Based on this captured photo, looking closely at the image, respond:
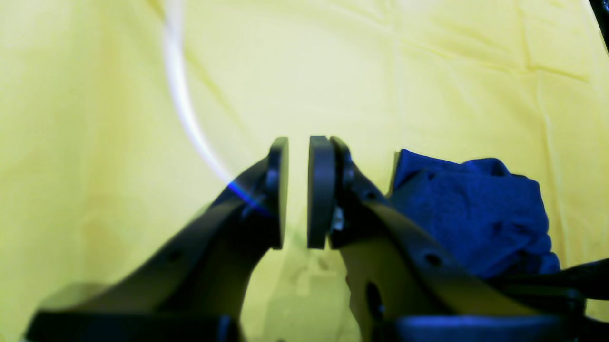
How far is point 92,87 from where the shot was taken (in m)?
0.18

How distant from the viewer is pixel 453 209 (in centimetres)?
23.1

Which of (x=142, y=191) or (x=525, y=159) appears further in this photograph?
(x=525, y=159)

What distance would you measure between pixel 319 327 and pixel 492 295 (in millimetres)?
181

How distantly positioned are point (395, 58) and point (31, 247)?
1.123 ft

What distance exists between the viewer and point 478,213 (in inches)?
9.15

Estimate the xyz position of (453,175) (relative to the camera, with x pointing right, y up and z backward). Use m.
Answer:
(0.131, -0.002, -0.235)

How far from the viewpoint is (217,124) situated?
208mm

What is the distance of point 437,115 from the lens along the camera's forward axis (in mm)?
287

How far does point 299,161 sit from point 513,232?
0.21 meters

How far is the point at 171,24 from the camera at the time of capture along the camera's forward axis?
0.21 meters

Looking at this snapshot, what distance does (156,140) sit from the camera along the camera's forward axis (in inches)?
7.54

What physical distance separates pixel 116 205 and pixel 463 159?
32.5 centimetres

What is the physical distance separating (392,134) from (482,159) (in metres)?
0.10

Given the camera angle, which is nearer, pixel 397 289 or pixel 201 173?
pixel 397 289

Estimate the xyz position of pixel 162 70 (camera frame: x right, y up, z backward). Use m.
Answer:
(-0.115, 0.081, -0.202)

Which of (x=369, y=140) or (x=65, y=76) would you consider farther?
(x=369, y=140)

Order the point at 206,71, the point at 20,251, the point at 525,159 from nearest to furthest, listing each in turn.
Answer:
the point at 20,251, the point at 206,71, the point at 525,159

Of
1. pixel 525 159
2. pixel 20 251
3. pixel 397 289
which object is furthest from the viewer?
pixel 525 159

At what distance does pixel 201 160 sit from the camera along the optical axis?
7.84 inches

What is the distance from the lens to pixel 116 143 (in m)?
0.18

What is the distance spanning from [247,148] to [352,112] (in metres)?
0.11

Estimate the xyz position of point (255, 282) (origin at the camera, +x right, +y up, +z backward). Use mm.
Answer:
(-41, -82, -196)
